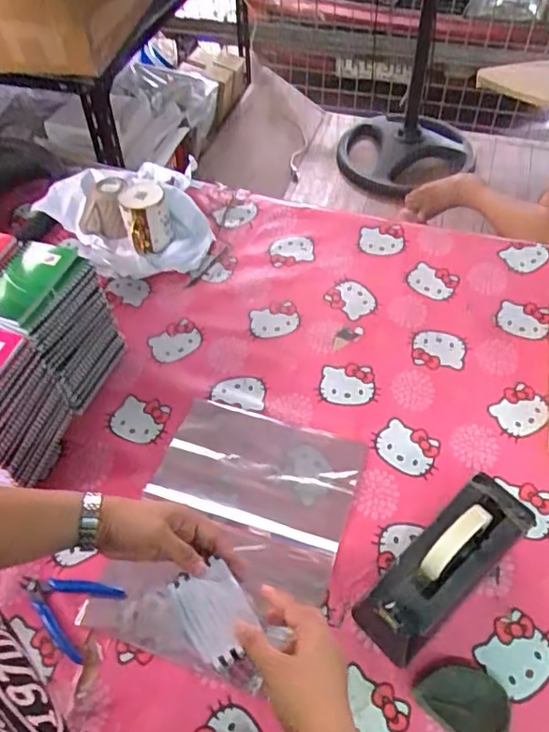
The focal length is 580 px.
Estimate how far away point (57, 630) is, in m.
0.656
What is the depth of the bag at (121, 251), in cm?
102.3
